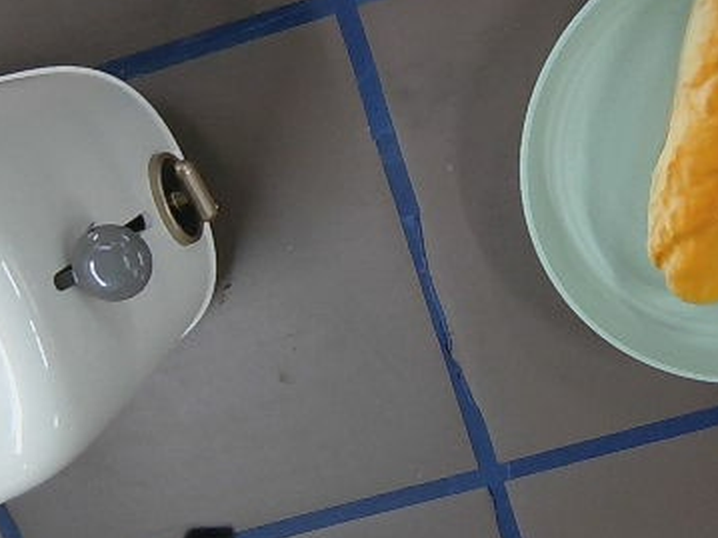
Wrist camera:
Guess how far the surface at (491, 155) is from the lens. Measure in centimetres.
The range from the camera to the surface at (491, 155) is 41.4 centimetres.

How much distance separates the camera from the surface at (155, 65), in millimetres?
From the lens, the surface at (155, 65) is about 419 millimetres away.

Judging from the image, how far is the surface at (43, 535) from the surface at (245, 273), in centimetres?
As the crow flies, the surface at (43, 535) to the surface at (245, 273) is 18.1 centimetres.

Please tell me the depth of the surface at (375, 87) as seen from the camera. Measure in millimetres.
Looking through the camera, the surface at (375, 87) is about 411 millimetres away.

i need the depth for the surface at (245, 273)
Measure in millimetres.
The distance between the lens and the surface at (245, 273) is 444 millimetres.

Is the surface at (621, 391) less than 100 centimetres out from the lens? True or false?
True

